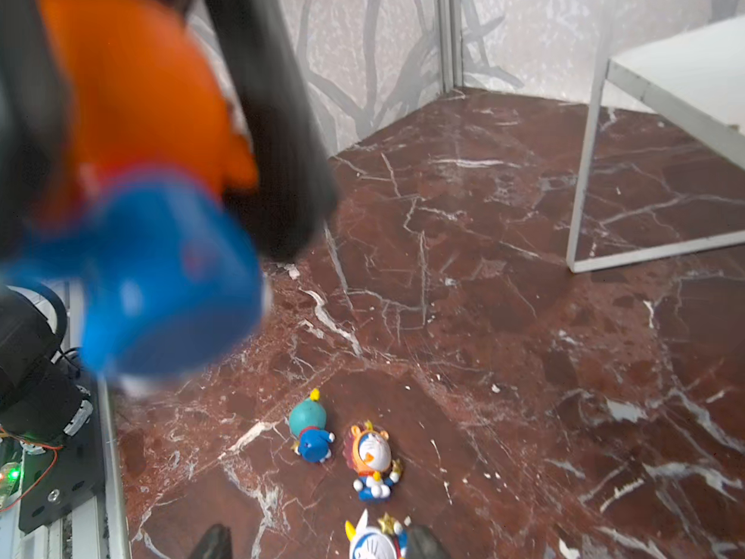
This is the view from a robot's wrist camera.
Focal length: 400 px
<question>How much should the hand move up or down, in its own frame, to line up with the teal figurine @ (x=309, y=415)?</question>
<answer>4.6 in down</answer>
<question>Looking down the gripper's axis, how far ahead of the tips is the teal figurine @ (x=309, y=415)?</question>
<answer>7.1 in</answer>
